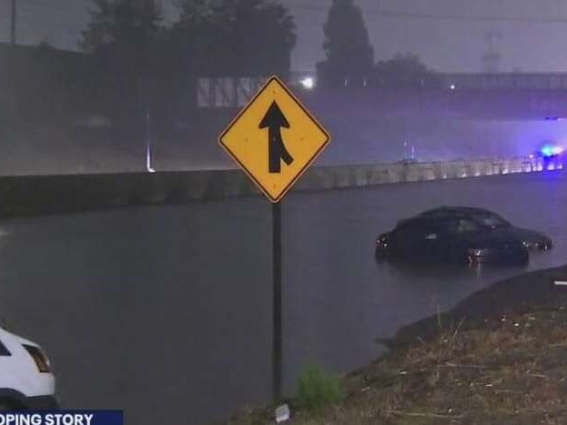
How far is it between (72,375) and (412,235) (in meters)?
16.4

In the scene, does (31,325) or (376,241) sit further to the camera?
(376,241)

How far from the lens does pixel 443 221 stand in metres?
27.5

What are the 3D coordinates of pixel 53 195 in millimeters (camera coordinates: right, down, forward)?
(-8821, -663, 42359)

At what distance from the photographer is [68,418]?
5721 millimetres

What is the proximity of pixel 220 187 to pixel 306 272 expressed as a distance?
30400 millimetres

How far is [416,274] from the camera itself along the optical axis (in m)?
24.3

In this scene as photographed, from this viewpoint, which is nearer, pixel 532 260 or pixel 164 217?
pixel 532 260

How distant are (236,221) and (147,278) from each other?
56.4 ft

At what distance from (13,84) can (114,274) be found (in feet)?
174

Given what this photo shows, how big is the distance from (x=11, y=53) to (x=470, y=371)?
225ft

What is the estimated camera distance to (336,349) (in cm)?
1410

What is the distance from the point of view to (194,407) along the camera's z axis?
1079 centimetres

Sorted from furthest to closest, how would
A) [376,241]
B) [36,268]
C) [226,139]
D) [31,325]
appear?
1. [376,241]
2. [36,268]
3. [31,325]
4. [226,139]

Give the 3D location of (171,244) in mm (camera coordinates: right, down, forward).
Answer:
(-2992, 851, 29527)

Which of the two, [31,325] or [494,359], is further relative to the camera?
[31,325]

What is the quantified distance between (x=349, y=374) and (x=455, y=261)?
16.0 m

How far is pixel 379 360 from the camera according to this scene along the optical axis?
1215 centimetres

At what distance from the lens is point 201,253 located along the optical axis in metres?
27.1

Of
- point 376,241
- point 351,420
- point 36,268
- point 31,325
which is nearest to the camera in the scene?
point 351,420

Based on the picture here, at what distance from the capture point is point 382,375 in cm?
988

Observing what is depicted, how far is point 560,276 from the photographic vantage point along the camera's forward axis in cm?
2018

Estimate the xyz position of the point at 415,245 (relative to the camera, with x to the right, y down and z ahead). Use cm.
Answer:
(325, 81, 2711)
